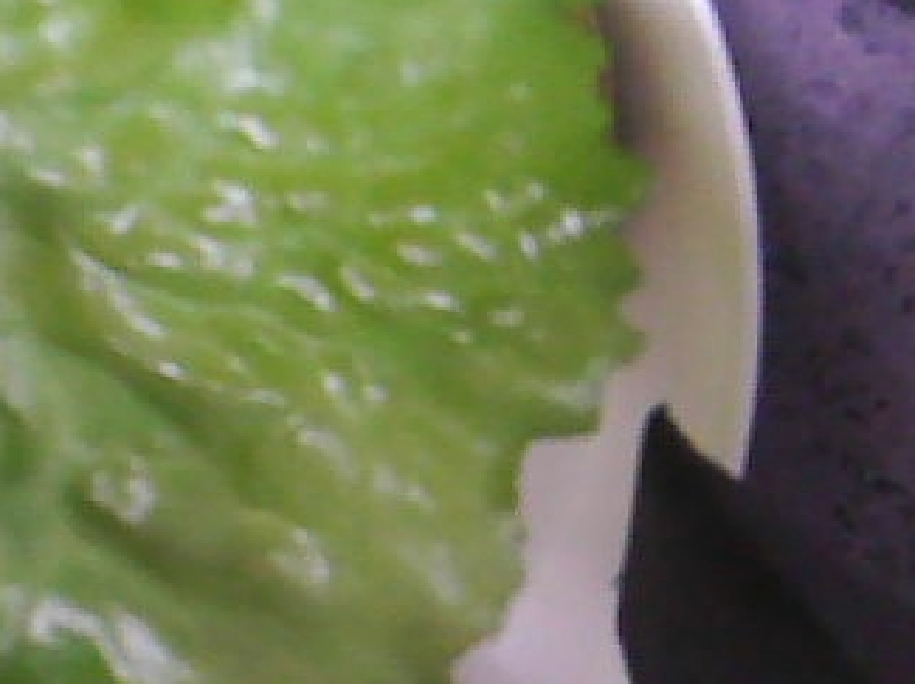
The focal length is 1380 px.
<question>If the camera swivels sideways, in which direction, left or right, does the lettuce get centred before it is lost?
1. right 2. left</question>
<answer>2.</answer>
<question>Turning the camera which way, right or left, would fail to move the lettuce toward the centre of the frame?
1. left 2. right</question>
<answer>2.</answer>
